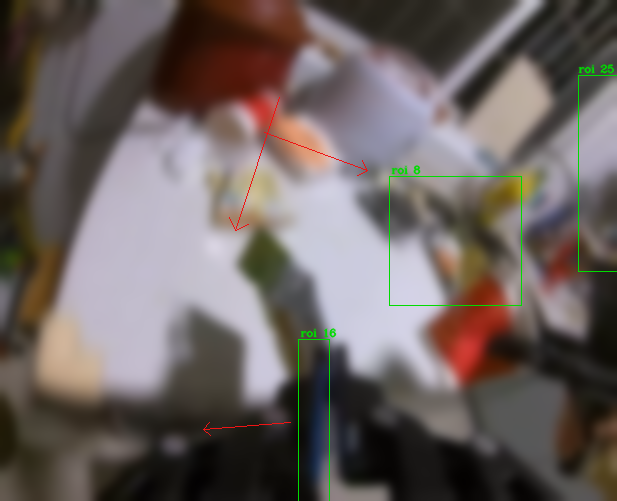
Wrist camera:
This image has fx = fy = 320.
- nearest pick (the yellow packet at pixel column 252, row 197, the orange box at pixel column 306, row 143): The yellow packet.
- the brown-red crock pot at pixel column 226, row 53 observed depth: 335 millimetres.
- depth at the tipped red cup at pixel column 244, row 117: 357 millimetres.
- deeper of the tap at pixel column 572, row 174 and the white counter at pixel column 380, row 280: The tap.
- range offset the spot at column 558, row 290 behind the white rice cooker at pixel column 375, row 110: 697 millimetres.
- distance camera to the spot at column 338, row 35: 611 millimetres.
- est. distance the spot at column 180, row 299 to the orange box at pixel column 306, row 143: 302 millimetres.
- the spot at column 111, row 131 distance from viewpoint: 590 millimetres.
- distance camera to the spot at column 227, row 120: 362 millimetres.
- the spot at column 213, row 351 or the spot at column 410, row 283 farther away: The spot at column 410, row 283.
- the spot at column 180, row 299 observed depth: 254 millimetres.
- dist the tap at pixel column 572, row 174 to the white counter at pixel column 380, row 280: 655 millimetres.
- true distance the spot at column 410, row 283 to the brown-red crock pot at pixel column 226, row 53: 413 millimetres.
